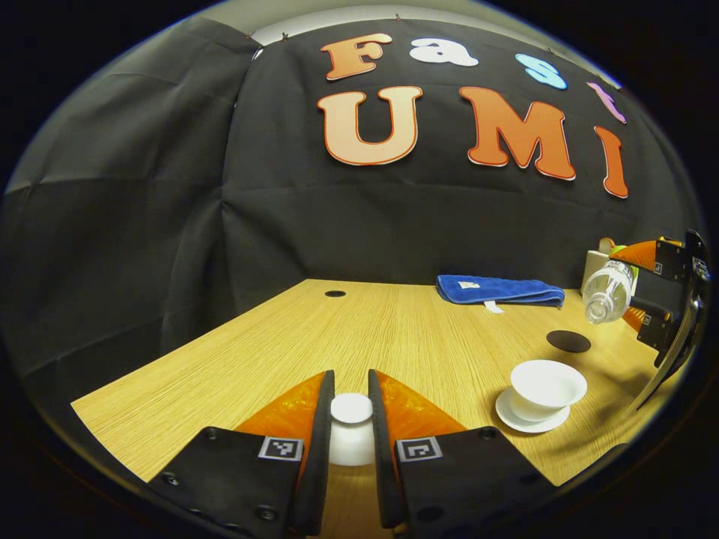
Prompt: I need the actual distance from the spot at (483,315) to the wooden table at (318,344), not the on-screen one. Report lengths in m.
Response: 0.368 meters

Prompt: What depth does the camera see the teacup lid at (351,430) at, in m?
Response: 0.085 meters

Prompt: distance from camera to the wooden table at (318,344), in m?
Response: 0.348 meters

